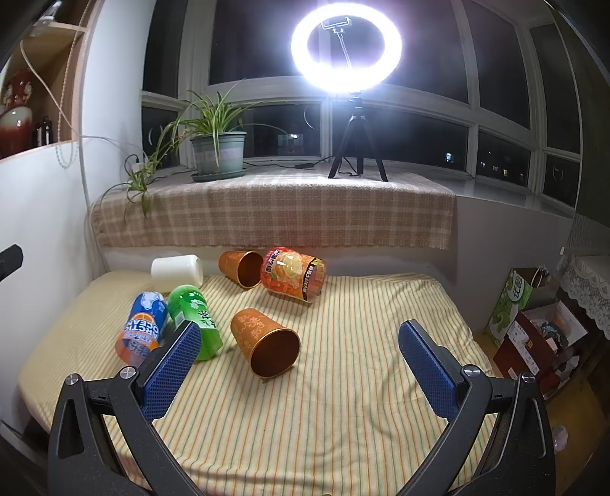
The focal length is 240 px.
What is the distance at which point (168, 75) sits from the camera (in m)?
0.761

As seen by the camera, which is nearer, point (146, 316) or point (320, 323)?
point (146, 316)

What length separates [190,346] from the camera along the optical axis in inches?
3.60

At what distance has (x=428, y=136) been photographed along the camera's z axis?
3.378ft

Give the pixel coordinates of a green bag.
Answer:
(511, 305)

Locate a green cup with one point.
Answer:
(195, 317)

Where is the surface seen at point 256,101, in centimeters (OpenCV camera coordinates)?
(-22.1, -75.0, 96.5)

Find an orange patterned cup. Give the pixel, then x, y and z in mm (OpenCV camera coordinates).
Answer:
[240, 267], at (-118, 27, 452)

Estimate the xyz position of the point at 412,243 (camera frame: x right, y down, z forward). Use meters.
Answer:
(0.238, -0.022, 0.462)

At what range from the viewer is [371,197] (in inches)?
16.87

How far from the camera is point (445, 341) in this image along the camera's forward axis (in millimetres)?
294

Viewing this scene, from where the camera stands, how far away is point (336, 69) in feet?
1.323

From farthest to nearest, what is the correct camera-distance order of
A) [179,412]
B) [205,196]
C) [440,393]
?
[205,196] > [179,412] > [440,393]

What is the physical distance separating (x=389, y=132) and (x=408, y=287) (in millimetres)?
966

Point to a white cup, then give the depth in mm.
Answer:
[177,271], 400 mm

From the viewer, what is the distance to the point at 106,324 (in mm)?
316

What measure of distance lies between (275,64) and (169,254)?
1036 mm

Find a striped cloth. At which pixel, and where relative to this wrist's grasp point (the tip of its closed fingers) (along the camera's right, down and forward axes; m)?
[343,401], offset (0.049, 0.135, 0.102)

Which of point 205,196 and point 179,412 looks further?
point 205,196

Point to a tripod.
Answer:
(347, 50)

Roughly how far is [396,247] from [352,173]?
23.5 centimetres

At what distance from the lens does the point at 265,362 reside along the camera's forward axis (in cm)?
28.0

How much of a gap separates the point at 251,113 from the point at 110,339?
45.20 inches
